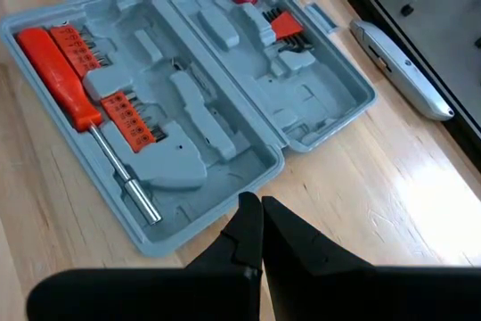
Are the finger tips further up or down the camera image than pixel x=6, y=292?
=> up
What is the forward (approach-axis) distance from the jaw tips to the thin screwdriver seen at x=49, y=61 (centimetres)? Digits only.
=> 12
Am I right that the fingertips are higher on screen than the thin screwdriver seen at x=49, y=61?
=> no
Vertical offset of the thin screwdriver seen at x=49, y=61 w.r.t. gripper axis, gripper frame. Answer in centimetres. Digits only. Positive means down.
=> -5
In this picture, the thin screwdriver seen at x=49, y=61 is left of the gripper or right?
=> left
